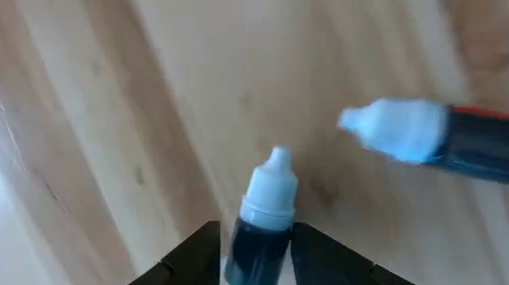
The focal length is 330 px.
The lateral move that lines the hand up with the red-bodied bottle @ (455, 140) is 5 cm right.
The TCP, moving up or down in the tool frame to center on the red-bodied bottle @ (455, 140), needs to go 4 cm up.
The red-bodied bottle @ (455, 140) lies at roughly 9 cm from the camera.
